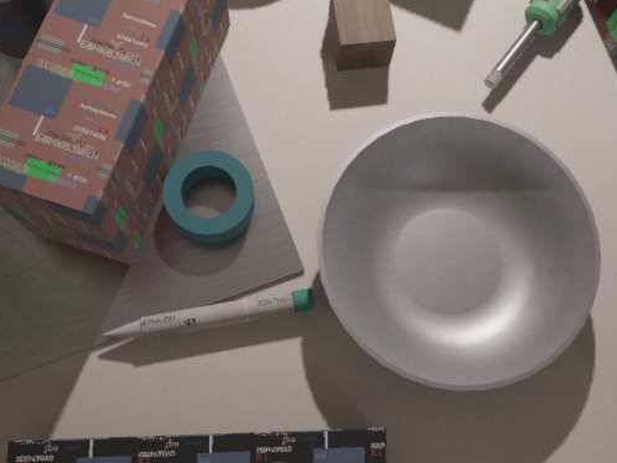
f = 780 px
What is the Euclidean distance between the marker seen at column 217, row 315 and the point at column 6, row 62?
20.8 cm
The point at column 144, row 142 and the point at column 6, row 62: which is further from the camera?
The point at column 6, row 62
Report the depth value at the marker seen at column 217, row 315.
44.4 cm
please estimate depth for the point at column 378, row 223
47.2 cm
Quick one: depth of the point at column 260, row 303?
44.7 cm
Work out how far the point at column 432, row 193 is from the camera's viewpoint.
48.1 cm
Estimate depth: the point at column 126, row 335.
44.4 cm
